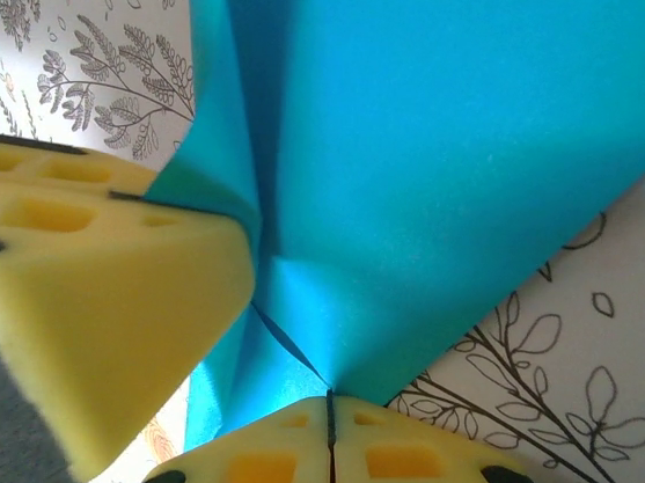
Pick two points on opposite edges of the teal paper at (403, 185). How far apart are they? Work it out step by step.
Physical size ≈ 6.5 cm
Edges: (154, 185), (629, 185)
Apparent size = 629 - 154 = 475 px
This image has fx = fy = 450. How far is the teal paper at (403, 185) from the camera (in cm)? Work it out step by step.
Depth = focal length * physical size / apparent size = 450 * 6.5 / 475 = 6.2 cm
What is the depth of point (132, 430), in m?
0.063
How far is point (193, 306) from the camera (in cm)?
6.9
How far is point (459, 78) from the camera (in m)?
0.057
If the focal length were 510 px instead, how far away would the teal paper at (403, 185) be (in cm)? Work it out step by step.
Depth = focal length * physical size / apparent size = 510 * 6.5 / 475 = 7.0 cm
